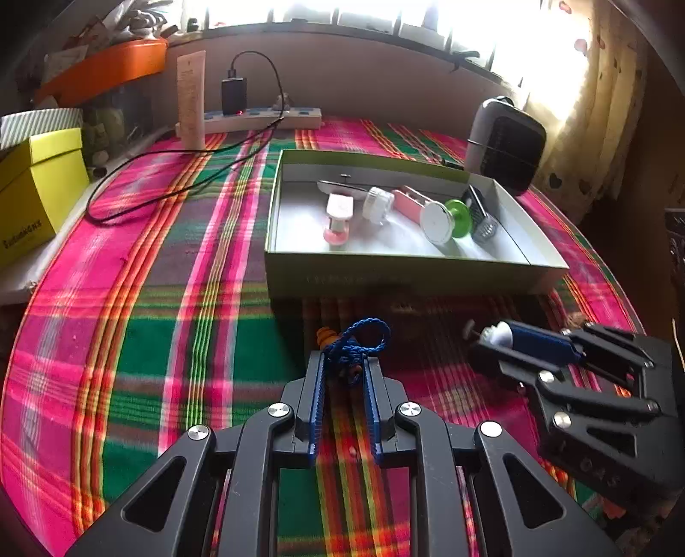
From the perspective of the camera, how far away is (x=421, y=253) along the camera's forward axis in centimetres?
19.3

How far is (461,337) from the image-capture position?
150 mm

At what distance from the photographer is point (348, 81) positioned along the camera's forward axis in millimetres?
440

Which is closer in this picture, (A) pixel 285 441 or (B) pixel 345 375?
(A) pixel 285 441

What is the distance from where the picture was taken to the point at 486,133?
259mm

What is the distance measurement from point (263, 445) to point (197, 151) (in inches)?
13.61

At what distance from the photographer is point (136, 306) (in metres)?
0.131

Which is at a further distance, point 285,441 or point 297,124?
point 297,124

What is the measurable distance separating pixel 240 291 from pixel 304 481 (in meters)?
0.110

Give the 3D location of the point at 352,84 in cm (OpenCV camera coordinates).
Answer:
(2.3, -44.9, 44.6)

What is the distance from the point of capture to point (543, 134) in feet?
0.782

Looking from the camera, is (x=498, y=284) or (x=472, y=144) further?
(x=472, y=144)

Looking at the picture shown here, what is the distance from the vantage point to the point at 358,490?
0.298ft

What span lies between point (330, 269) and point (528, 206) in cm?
37.6

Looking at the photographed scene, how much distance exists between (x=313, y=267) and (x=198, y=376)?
3.18 inches

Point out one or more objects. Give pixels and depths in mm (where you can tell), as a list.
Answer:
- blue cord [364,339]
- shallow green box [385,268]: 135 mm
- black cable [141,163]
- orange bead [326,336]: 133 mm

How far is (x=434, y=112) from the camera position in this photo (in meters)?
0.512

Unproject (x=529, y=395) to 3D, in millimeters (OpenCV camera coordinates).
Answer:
(85, 48, 91)
